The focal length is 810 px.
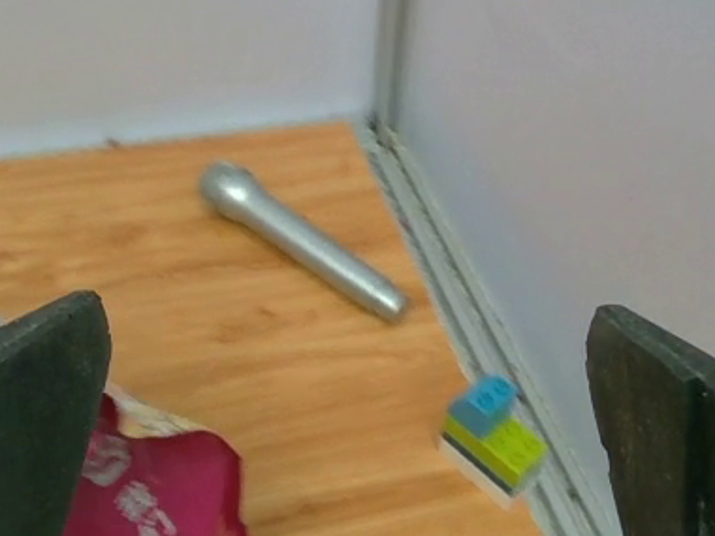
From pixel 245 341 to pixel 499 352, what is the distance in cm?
21.4

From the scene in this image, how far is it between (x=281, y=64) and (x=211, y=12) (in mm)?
97

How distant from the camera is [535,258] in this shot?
654 millimetres

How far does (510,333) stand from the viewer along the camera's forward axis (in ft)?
2.346

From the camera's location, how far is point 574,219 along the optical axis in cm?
58.1

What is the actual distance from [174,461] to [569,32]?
1.234ft

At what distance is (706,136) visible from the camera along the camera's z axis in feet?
1.414

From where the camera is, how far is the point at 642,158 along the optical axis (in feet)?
1.604

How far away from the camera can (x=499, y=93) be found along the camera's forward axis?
0.662 m

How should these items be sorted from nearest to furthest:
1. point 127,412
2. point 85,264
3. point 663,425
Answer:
1. point 663,425
2. point 127,412
3. point 85,264

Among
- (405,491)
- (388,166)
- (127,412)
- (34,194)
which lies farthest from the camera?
(388,166)

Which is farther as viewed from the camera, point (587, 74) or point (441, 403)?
point (441, 403)

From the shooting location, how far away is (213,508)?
0.432 metres

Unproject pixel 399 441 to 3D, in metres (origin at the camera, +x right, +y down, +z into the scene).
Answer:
(0.031, 0.125, 0.595)

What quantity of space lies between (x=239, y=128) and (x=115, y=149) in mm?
131

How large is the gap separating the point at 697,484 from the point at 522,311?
1.981 ft

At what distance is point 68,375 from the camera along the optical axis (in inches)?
5.19

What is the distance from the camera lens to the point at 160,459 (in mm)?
391

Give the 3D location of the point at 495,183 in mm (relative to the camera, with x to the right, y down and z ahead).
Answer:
(121, -74, 697)

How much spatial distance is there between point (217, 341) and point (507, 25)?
1.119ft

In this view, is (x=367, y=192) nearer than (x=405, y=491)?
No

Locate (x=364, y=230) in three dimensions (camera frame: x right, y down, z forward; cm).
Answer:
(0.7, -3.6, 75.8)
